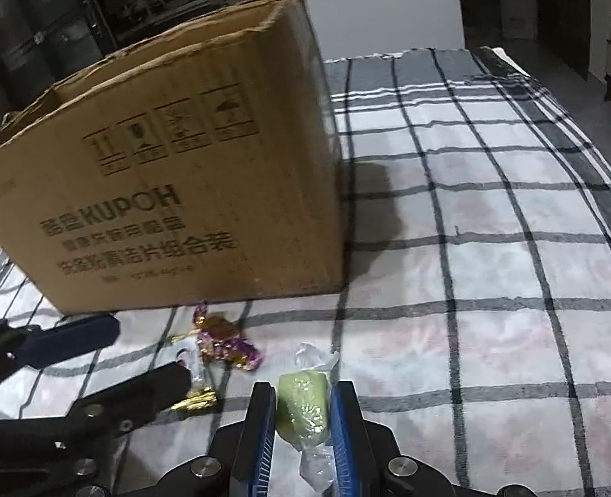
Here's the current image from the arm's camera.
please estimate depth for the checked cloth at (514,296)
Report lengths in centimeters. Around 19.1 centimeters
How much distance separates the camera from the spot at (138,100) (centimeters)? Around 14.1 centimeters
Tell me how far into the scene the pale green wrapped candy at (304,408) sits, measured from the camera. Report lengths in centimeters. Around 11.9 centimeters
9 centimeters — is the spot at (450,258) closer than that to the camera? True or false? False
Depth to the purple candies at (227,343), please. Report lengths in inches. Around 8.1 inches
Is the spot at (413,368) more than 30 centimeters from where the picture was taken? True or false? False
